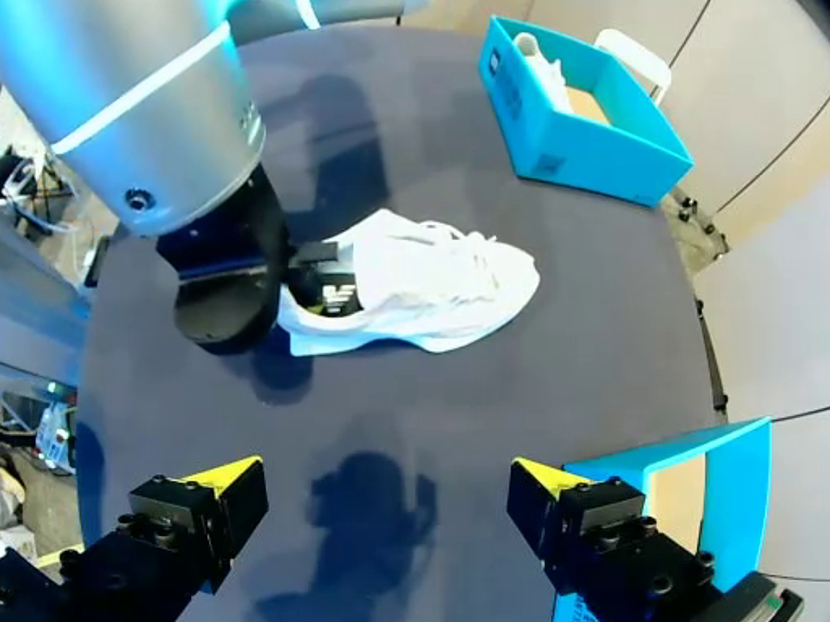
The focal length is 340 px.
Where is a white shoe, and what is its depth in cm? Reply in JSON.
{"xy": [436, 289], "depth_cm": 29.0}
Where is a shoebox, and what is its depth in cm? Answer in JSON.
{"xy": [616, 148], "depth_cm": 35.2}
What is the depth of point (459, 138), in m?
0.469
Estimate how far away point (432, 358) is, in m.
0.369
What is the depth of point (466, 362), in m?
0.370
